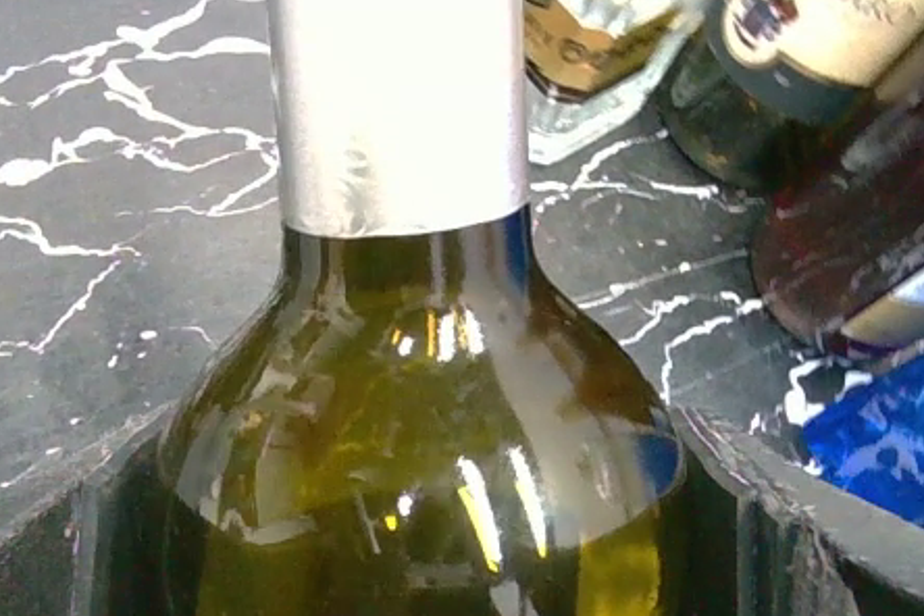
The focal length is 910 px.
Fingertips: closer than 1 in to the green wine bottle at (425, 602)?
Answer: Nope.
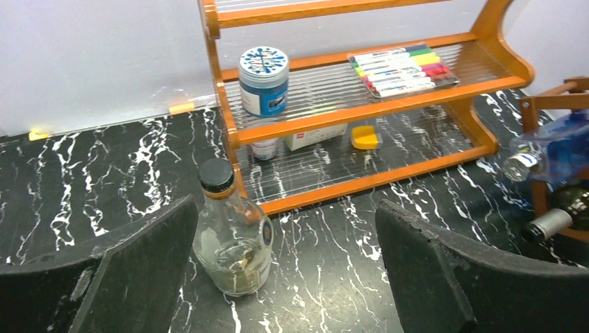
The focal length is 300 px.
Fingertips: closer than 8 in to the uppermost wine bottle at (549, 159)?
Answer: Nope.
